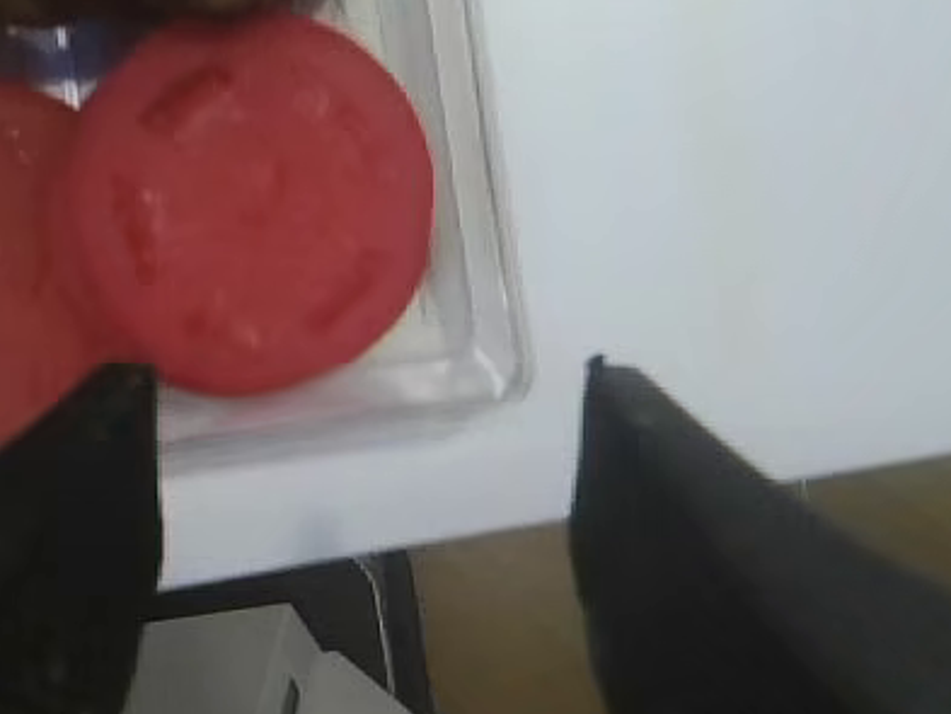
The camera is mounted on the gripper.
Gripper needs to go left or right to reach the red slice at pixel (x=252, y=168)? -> Left.
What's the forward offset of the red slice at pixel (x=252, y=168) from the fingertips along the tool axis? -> 13.5cm.
